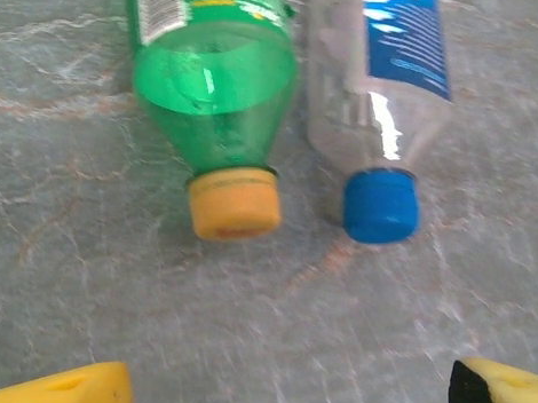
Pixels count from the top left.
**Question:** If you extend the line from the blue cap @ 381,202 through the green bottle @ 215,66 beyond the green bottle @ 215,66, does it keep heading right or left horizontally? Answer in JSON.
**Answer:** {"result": "left"}

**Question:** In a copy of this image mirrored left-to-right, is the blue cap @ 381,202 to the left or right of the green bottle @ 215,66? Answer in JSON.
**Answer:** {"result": "left"}

